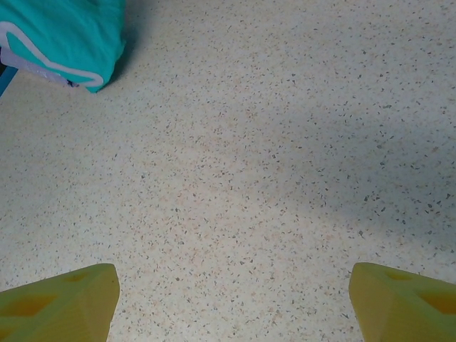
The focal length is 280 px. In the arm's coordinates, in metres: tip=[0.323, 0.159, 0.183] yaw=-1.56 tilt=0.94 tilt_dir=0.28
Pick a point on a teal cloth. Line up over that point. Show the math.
Teal cloth: pixel (75, 33)
Going straight down, the gripper lands at: (301, 293)
Error right in the image ≈ -0.253 m
Error up in the image ≈ 0.325 m
Image right, in the arm's axes = (cos(yaw), sin(yaw)) = (cos(-1.56), sin(-1.56)) = (0.011, -1.000)
Image up, in the arm's axes = (-sin(yaw), cos(yaw)) = (1.000, 0.011)
Move = error right * image right + error up * image up = -0.253 * (0.011, -1.000) + 0.325 * (1.000, 0.011) = (0.322, 0.257) m
Target = tip + move = (0.323, 0.159) + (0.322, 0.257) = (0.645, 0.416) m
Length of the move = sqrt(0.322^2 + 0.257^2) = 0.412 m
Already lined up (within 0.02 m)? 0.412 >= 0.02, so no
